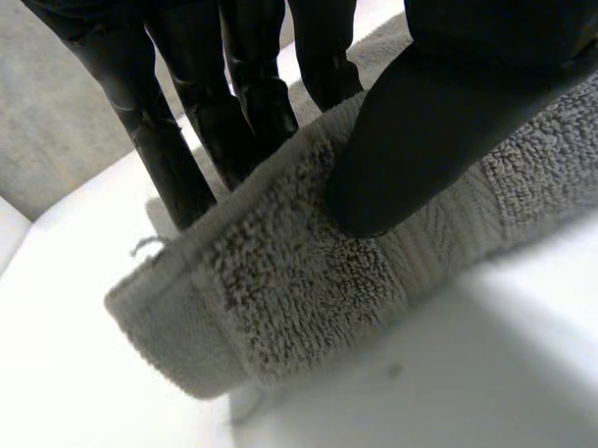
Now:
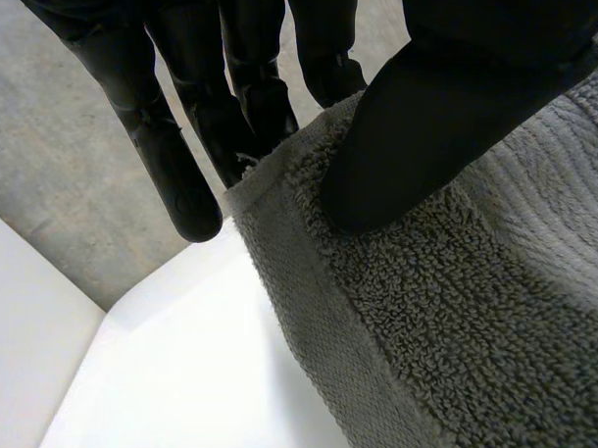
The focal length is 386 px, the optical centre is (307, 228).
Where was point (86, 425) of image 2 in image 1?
[23, 286]
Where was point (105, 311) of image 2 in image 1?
[31, 221]
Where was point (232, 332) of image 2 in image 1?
[139, 212]
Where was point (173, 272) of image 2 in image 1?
[94, 185]
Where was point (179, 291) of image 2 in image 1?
[100, 197]
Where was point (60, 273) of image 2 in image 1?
out of view
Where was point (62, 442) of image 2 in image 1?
[3, 300]
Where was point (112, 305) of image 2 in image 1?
[37, 217]
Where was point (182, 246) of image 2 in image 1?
[105, 165]
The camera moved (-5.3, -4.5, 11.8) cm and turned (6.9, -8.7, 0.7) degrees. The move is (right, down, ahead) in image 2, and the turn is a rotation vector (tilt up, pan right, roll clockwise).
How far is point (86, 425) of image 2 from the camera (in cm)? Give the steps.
In image 1: (23, 286)
Lens distortion: small
Without the rotation = (23, 286) rotated by (-6.9, 8.7, -0.7) degrees = (100, 330)
Shift in y = 330 − 425 = -95 px
Pixels from centre = 330 − 228 = 102 px
Depth = (focal length × move down − pixels from centre × move ahead) / shift = (386 × (-4.5) − 102 × 11.8) / (-95) = (-1737 − 1203.6) / (-95) = -2940.6 / (-95) = 31.0 cm
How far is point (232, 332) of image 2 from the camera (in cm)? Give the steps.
In image 1: (139, 212)
Lens distortion: small
Without the rotation = (139, 212) rotated by (-6.9, 8.7, -0.7) degrees = (205, 260)
Shift in y = 260 − 332 = -72 px
Pixels from centre = 260 − 228 = 32 px
Depth = (focal length × move down − pixels from centre × move ahead) / shift = (386 × (-4.5) − 32 × 11.8) / (-72) = (-1737 − 377.6) / (-72) = -2114.6 / (-72) = 29.4 cm
